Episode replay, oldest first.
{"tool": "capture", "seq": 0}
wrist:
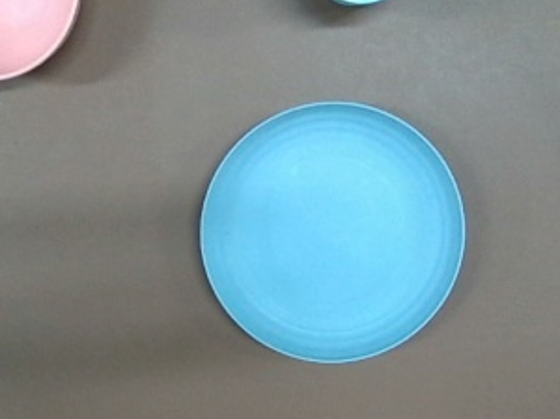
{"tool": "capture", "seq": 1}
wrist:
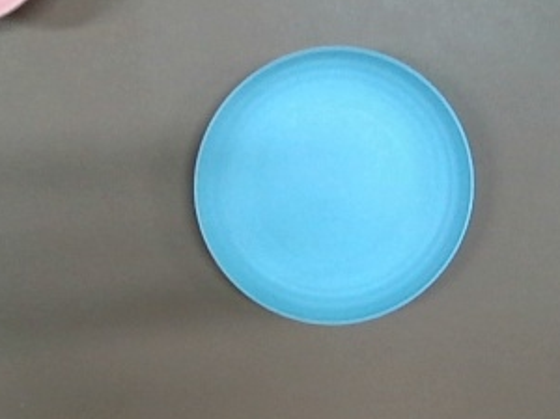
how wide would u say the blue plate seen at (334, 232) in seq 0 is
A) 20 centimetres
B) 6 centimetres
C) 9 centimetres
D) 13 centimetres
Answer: A)
